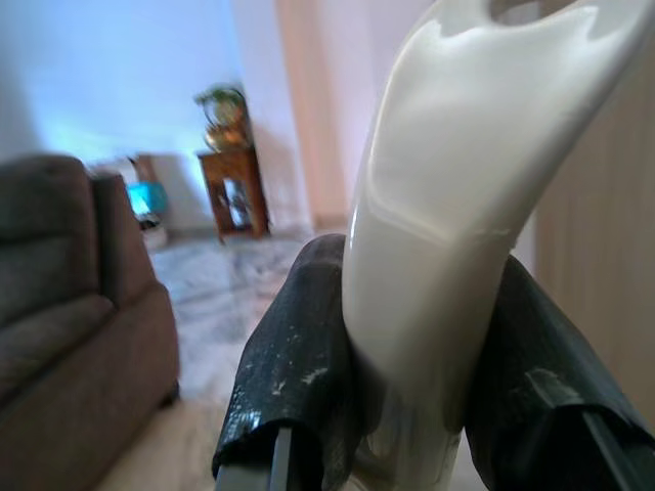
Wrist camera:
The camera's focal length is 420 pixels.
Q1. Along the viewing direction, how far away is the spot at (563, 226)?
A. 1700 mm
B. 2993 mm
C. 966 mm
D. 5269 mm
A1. C

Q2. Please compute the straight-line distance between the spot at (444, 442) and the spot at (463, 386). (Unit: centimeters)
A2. 1.4 cm

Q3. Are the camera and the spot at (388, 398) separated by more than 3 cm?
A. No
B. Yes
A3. B

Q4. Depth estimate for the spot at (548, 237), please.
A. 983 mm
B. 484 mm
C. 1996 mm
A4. A

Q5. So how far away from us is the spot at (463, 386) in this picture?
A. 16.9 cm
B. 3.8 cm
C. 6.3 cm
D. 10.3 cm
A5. C

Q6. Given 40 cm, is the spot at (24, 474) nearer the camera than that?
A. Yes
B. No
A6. B

